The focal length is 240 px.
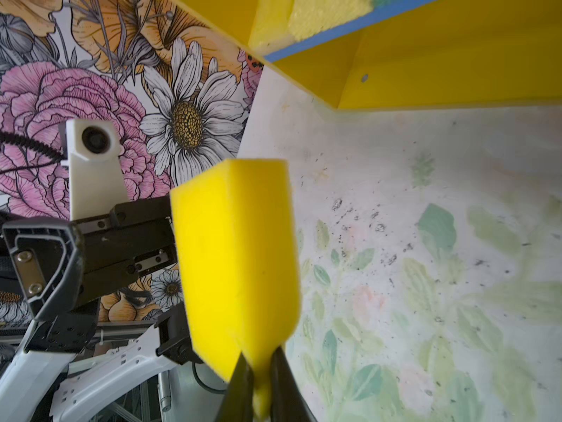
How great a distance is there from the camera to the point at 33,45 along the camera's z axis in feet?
1.310

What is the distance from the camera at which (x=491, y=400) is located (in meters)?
0.187

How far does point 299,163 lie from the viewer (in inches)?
16.34

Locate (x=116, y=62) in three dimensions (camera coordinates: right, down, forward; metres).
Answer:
(-0.337, -0.283, 0.468)

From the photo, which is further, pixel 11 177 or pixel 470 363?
pixel 11 177

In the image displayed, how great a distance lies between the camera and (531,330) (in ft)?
0.595

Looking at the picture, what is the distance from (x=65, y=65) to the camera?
428 millimetres

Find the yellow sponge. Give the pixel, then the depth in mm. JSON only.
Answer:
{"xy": [233, 256], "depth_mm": 74}

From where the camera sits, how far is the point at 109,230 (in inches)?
7.72

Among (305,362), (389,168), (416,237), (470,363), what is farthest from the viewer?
(305,362)

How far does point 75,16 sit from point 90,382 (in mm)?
596

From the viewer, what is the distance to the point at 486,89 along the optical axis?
0.731ft

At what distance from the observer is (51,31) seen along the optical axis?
406 millimetres

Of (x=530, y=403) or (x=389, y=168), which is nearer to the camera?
(x=530, y=403)

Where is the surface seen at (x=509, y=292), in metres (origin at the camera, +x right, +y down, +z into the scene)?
(0.173, 0.059, 0.194)

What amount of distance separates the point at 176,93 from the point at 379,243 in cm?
53.2

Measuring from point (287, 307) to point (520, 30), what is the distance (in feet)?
0.932

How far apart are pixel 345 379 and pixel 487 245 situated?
19.7 cm
